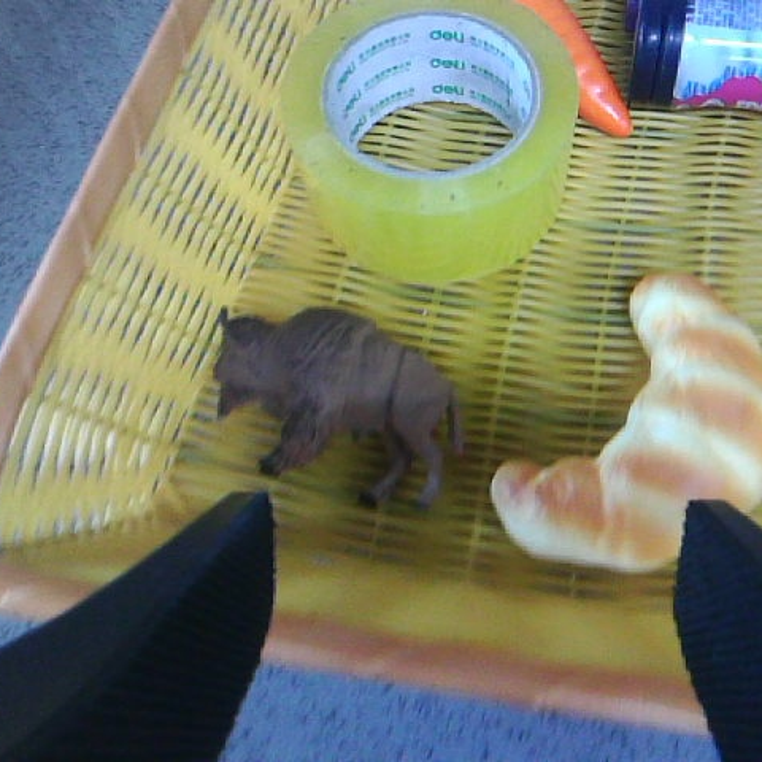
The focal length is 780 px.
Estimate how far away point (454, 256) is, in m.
0.294
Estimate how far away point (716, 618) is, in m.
0.095
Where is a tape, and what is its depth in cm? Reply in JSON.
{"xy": [383, 56], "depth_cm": 32.0}
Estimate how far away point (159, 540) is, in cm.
24.2
